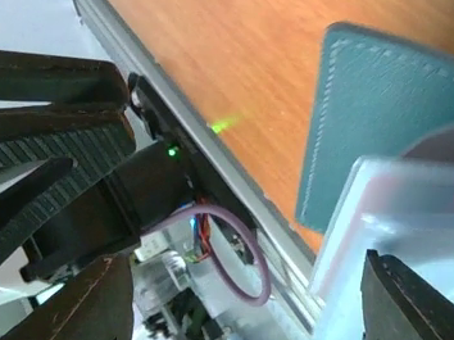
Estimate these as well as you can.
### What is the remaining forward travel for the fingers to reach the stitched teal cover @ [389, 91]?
roughly 0.032 meters

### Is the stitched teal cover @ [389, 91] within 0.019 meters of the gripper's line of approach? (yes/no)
no

